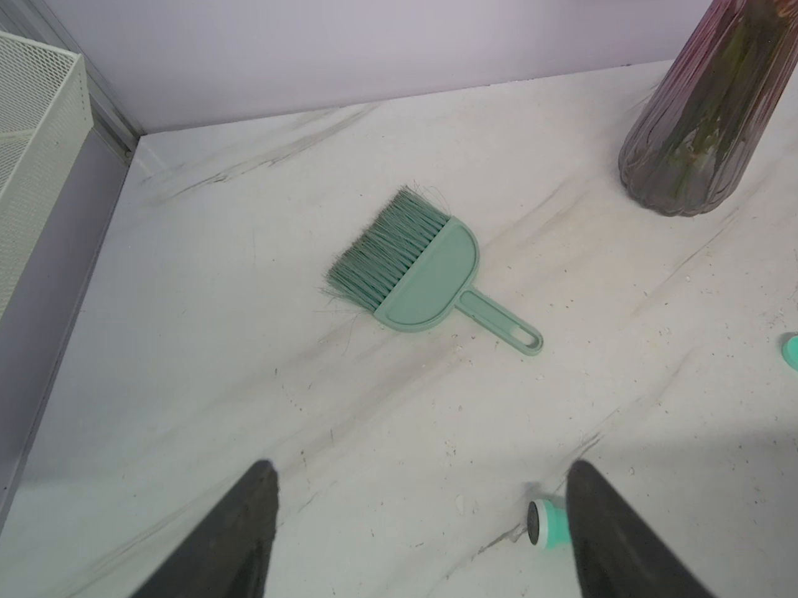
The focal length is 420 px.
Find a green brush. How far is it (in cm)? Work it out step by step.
Position in the image: (404, 272)
Opposite edges: (362, 235), (541, 348)
Size in the image = √((541 − 362)² + (348 − 235)²) = 212 px
Actual size ≈ 19.1 cm
Distance = focal length × actual size / size in the image = 420 × 19.1 / 212 = 37.8 cm
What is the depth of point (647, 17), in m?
0.49
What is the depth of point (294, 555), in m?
0.29
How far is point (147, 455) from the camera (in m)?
0.33
